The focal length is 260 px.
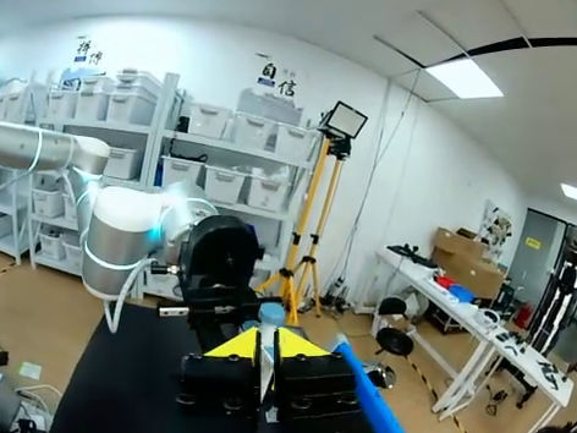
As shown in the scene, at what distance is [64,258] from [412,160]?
3.808 m

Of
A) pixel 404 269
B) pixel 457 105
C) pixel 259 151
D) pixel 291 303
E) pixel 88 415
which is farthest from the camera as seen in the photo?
pixel 457 105

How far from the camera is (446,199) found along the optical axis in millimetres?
3029

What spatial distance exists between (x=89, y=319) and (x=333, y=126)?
7.214 feet

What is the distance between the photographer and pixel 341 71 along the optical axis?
2.320 meters

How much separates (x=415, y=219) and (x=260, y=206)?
2085 millimetres

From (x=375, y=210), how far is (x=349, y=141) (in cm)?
111.3

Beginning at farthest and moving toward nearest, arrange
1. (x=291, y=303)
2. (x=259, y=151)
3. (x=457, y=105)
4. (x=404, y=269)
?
(x=457, y=105) → (x=404, y=269) → (x=291, y=303) → (x=259, y=151)

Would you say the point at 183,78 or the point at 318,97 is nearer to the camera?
the point at 183,78

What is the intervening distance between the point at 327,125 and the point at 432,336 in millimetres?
2623

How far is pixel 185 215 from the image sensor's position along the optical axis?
0.332m

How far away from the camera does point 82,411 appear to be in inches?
10.92

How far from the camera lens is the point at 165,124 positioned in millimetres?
1606

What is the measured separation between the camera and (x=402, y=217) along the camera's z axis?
2893 mm

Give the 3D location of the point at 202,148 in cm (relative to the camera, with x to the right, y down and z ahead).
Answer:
(-73.4, -59.8, 209.4)

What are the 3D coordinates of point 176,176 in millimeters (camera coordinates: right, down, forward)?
(-765, -286, 1652)

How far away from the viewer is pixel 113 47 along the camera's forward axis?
1.685m

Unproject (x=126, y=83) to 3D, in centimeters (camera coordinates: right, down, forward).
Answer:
(-115.0, -100.6, 143.2)

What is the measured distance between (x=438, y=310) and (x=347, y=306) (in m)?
1.304

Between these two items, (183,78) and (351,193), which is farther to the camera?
(351,193)

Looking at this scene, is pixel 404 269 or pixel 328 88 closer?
pixel 404 269

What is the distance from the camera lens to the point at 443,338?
2483 millimetres

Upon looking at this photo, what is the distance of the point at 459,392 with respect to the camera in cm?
131.4
